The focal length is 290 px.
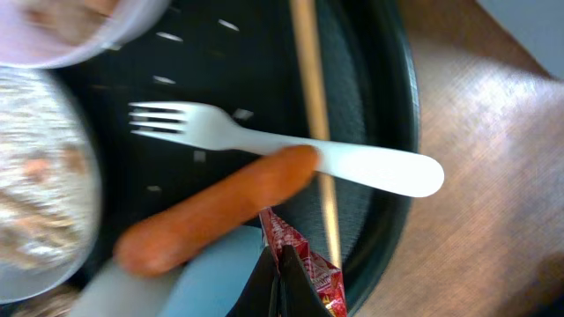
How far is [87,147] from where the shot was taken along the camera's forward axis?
0.170 m

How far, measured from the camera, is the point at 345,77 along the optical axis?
14.9 cm

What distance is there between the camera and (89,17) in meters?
0.132

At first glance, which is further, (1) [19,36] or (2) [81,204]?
(2) [81,204]

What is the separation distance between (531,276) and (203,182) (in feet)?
0.741

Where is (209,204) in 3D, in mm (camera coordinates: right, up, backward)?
(-37, -23, -143)

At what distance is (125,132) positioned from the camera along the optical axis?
16.7 centimetres

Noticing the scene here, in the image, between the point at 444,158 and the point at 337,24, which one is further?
the point at 444,158

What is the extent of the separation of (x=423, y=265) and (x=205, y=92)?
6.97 inches

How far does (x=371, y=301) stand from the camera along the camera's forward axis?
201 millimetres

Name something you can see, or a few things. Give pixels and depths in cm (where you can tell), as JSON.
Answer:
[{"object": "white plastic fork", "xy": [379, 170], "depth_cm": 13.7}, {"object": "crinkled red foil wrapper", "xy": [310, 269]}]

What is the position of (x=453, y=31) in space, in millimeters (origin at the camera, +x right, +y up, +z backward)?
(87, 65, -145)

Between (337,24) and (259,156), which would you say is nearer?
(337,24)

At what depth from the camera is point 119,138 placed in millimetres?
168

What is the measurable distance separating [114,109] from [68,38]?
41mm

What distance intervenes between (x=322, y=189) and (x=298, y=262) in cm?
9.6

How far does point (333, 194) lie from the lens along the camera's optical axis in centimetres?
17.2

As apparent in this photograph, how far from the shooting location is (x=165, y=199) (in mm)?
180
